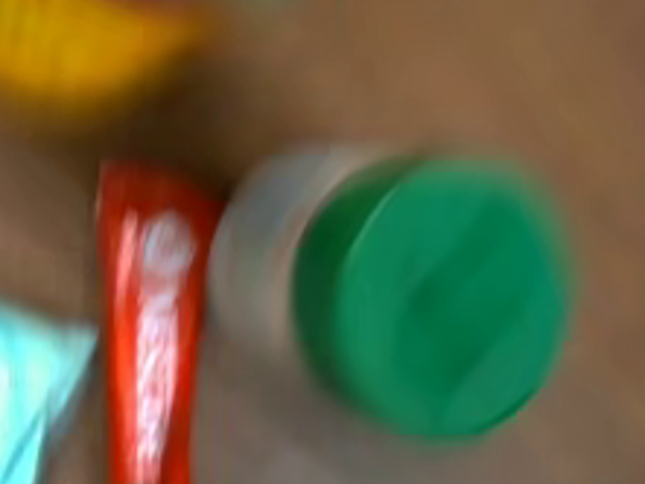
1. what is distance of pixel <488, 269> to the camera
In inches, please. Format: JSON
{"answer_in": 8.4}
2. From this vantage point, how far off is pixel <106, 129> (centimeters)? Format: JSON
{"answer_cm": 25.7}
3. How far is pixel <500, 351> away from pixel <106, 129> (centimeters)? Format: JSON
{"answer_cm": 12.0}
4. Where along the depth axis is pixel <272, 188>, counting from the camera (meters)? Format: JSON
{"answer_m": 0.250}
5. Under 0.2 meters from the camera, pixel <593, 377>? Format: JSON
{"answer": false}
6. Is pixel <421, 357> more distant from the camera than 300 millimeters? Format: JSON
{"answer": false}
